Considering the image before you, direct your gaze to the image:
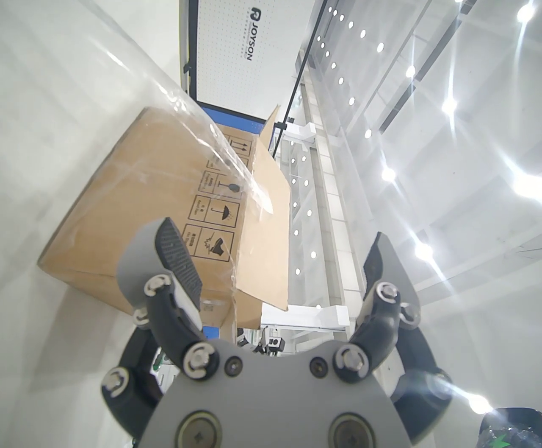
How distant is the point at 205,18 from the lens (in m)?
1.61

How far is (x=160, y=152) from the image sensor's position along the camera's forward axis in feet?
0.77

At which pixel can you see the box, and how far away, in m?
(149, 203), 0.203 m

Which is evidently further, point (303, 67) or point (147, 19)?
point (303, 67)

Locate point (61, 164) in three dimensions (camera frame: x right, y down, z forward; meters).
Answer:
(-0.187, -0.051, 0.163)

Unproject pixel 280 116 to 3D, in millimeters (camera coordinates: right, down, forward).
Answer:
(44, -1213, 2275)

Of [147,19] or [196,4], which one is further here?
[196,4]

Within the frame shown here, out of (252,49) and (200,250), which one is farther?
(252,49)

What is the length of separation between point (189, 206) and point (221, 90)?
2.36 m

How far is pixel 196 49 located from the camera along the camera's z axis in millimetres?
1794

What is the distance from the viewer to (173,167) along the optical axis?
0.23 meters

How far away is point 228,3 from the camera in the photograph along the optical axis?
1523 millimetres

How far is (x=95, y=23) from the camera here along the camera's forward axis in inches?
6.16

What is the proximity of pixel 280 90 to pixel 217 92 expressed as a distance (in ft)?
2.16

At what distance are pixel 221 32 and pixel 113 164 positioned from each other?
2.21m

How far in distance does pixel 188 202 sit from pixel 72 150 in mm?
110

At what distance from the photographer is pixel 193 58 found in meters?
1.85

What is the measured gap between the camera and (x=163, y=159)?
0.758ft
